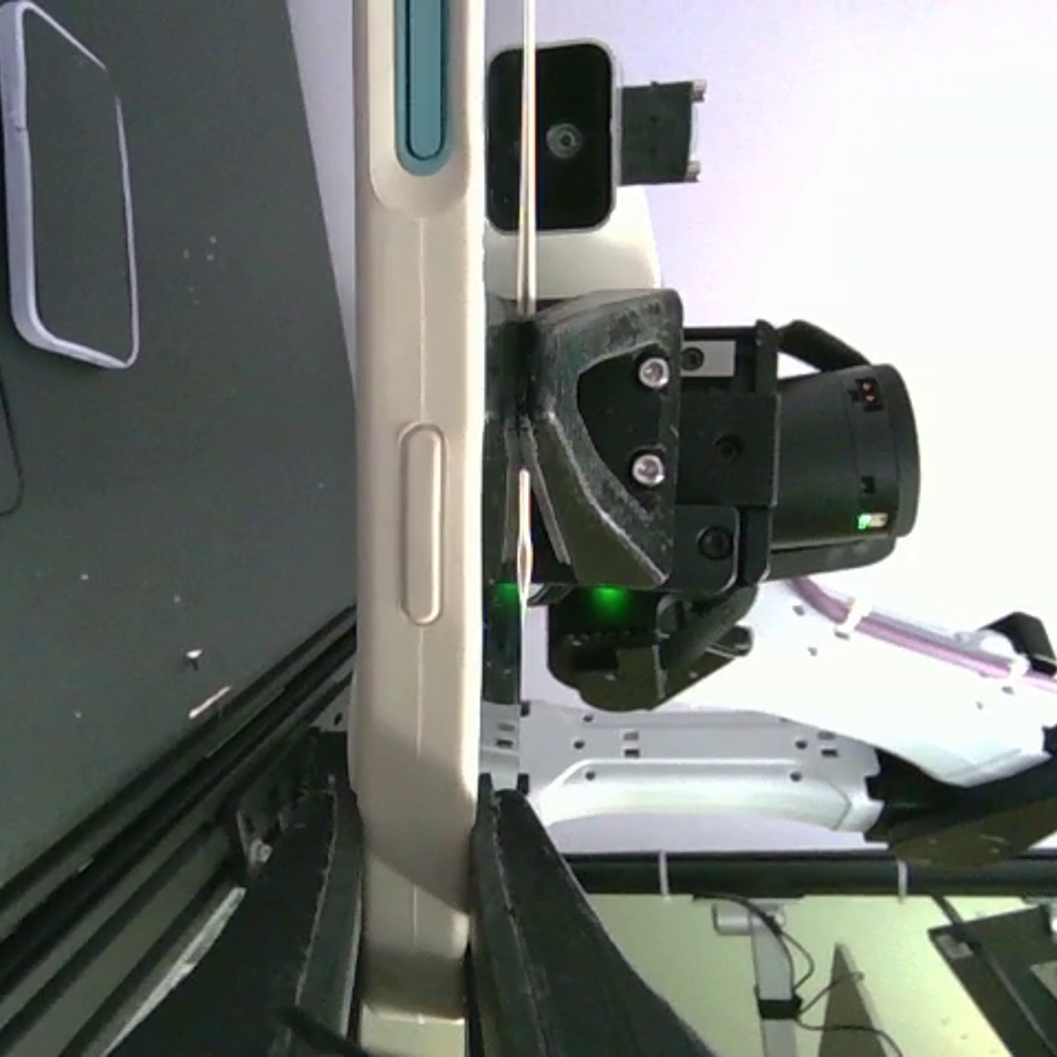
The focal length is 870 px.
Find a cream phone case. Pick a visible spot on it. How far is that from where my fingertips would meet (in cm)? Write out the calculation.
Where the fingertips would meet: pixel (413, 835), depth ≈ 9.6 cm
Cream phone case: pixel (417, 45), depth ≈ 7.7 cm
Ahead = object depth − fingertip depth = 7.7 − 9.6 = -1.9 cm
Right of the fingertips ≈ 0.0 cm
Down from the fingertips ≈ -7.7 cm
Distance = √(ahead² + right² + down²) = √((-1.9)² + 0.0² + (-7.7)²) = 7.9 cm
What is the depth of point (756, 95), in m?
0.690
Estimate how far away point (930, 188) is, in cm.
66.8
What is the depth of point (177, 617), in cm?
45.4
